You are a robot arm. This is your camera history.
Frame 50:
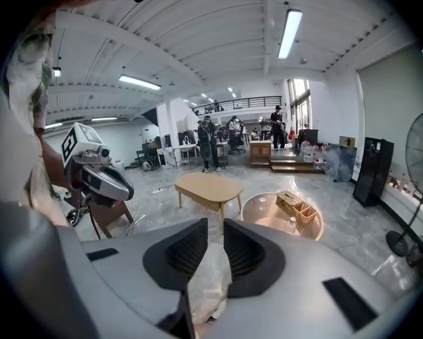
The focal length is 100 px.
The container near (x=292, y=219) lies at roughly 47 centimetres from the camera.
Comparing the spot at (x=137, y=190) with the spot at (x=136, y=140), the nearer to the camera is the spot at (x=137, y=190).
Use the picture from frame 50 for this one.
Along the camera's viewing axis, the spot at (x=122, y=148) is 508 centimetres out.
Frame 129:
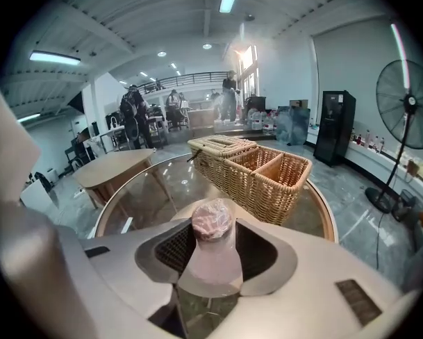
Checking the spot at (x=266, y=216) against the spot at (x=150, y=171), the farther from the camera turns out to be the spot at (x=150, y=171).
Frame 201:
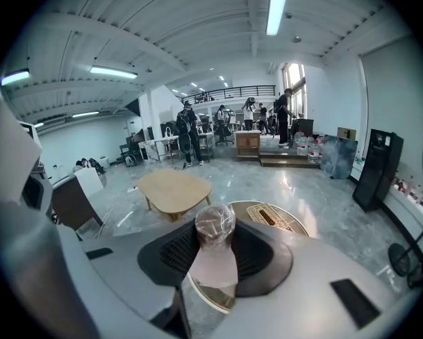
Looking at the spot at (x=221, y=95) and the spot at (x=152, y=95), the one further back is the spot at (x=221, y=95).
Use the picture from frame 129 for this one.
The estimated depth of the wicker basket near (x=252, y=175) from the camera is 15 centimetres.
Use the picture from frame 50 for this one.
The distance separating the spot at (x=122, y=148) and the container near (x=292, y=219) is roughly 749 centimetres.
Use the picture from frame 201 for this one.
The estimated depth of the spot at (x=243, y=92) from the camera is 435 centimetres.
